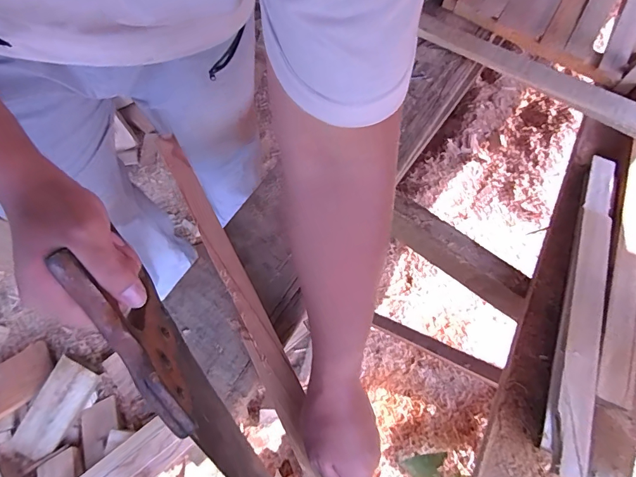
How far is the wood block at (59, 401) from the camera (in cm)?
95.3
